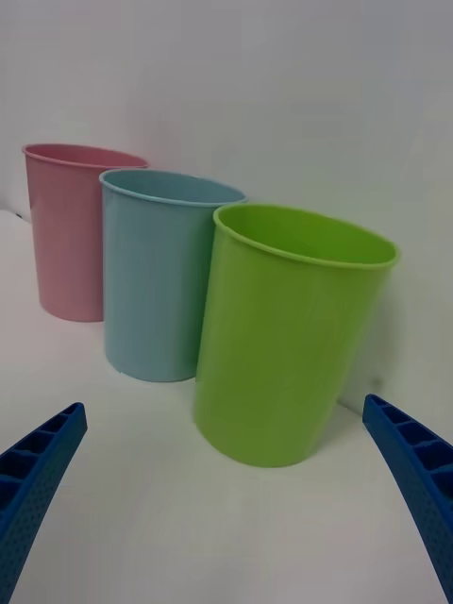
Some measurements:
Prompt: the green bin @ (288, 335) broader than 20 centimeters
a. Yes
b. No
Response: b

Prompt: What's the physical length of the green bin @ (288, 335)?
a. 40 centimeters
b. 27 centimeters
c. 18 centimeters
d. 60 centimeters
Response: b

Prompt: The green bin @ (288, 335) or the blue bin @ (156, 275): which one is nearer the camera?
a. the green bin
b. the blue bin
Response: a

